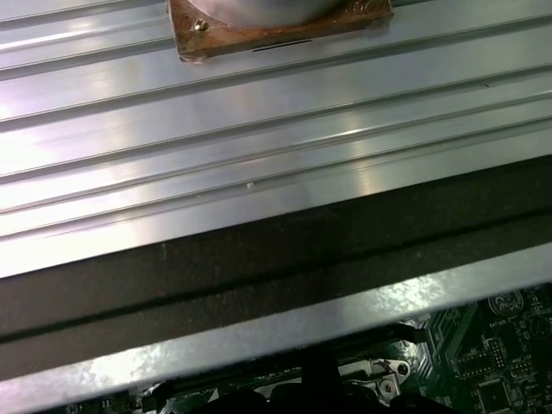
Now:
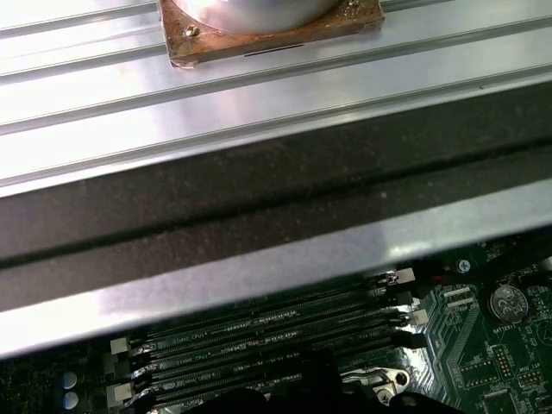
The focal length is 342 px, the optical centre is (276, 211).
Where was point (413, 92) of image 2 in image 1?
[420, 90]
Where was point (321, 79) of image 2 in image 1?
[329, 76]
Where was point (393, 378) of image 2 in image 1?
[395, 368]
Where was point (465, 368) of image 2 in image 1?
[462, 360]
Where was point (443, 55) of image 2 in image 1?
[451, 52]
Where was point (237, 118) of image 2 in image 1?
[246, 115]
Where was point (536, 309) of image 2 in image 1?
[530, 305]
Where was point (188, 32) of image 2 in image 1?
[197, 26]
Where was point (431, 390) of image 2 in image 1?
[430, 379]
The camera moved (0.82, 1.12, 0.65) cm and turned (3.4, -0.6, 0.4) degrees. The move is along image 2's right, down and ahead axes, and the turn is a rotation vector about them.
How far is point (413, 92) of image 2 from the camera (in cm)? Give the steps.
Match in image 1: (420, 90)
Lens distortion: small
Corrected for the turn = (420, 90) rotated by (-3.4, 0.6, -0.4) degrees = (421, 111)
Parallax in y = 111 - 92 = 19 px
Pixels from centre = 111 - 211 = -100 px
Depth = (focal length * move down - pixels from centre * move ahead) / parallax = (342 * 1.12 - (-100) * 0.65) / 19 = (383.04 - (-65)) / 19 = 448.04 / 19 = 23.6 cm
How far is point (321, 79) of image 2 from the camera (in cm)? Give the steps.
Match in image 1: (329, 76)
Lens distortion: small
Corrected for the turn = (329, 76) rotated by (-3.4, 0.6, -0.4) degrees = (331, 98)
Parallax in y = 98 - 79 = 19 px
Pixels from centre = 98 - 211 = -113 px
Depth = (focal length * move down - pixels from centre * move ahead) / parallax = (342 * 1.12 - (-113) * 0.65) / 19 = (383.04 - (-73.45)) / 19 = 456.49 / 19 = 24.0 cm
